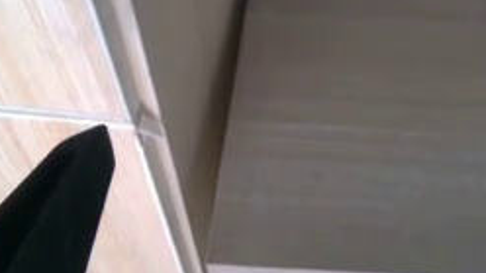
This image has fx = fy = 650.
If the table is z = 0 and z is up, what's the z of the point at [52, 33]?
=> 187mm.
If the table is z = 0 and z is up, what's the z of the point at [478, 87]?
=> 0mm.
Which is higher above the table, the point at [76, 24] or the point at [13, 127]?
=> The point at [76, 24].
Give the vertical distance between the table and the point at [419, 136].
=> 0mm.
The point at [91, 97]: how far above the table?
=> 135mm.
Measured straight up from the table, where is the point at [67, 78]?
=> 150mm.
